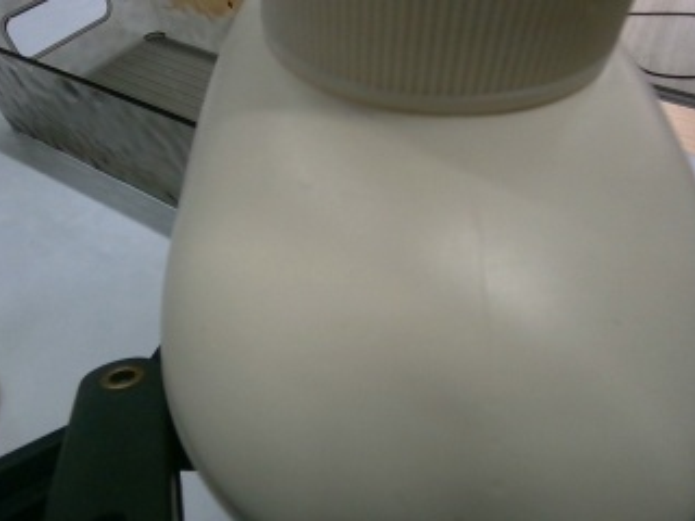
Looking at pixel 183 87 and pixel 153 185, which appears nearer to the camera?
pixel 153 185

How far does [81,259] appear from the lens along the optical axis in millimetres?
260

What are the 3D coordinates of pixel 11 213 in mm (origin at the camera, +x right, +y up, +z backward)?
(-204, 28, -282)

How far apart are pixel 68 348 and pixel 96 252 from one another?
0.195 ft

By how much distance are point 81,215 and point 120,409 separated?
0.25 meters

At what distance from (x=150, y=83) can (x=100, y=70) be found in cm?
5.0

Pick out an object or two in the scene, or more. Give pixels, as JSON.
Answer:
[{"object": "ribbed collar", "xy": [446, 48]}]

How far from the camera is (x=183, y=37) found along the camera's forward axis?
0.39 meters

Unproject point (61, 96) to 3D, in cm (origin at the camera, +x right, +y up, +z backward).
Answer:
(-15.6, 8.9, -25.3)

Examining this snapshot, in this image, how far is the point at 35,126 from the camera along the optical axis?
0.996ft

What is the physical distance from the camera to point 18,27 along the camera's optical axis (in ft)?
1.38

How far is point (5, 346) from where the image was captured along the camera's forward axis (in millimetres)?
228

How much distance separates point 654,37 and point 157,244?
185.4 centimetres

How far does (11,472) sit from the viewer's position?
0.237 feet

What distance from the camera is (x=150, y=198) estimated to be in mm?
286

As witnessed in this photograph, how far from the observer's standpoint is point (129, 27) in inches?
15.23

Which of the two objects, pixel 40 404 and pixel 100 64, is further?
pixel 100 64

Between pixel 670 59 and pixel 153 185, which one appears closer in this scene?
pixel 153 185
